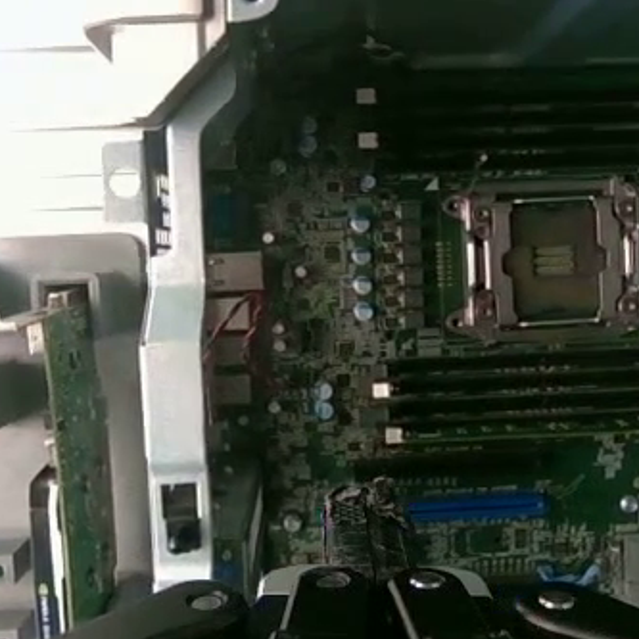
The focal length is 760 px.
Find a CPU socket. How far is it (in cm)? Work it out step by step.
Location: (551, 248)
Endpoints: (544, 183), (550, 340)
Span in pixels = √((550 - 544)² + (340 - 183)²) = 157 px
Physical span ≈ 7.5 cm
Distance from the camera = focal length · physical span / span in pixels = 760 · 7.5 / 157 = 36.3 cm
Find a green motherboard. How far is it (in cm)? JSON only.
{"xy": [544, 307], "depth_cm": 36.1}
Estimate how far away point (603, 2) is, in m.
0.275
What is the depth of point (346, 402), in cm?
36.3
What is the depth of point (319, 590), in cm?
10.5
